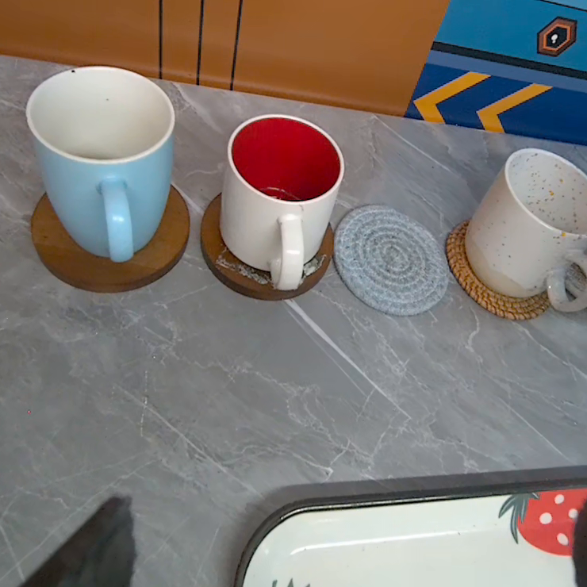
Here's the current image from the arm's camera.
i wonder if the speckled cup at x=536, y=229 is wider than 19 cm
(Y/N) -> N
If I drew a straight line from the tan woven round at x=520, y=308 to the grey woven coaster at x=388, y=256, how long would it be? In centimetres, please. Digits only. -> 12.6
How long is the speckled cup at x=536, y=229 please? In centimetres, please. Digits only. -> 12.1
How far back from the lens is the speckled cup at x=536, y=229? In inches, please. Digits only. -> 15.9
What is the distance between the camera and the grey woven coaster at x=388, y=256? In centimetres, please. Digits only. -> 46.5
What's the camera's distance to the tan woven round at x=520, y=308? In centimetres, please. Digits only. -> 47.2
